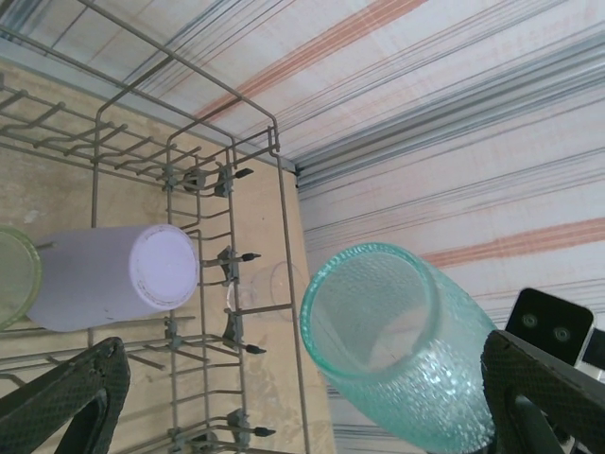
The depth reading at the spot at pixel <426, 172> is 27.5 inches.
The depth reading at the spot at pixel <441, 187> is 26.9 inches.
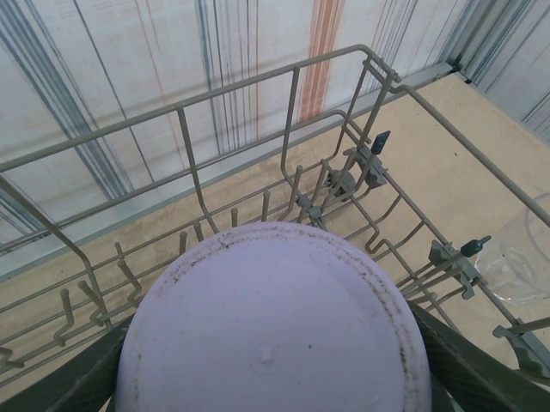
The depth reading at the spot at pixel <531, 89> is 19.3 inches.
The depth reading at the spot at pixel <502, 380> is 2.4 inches.
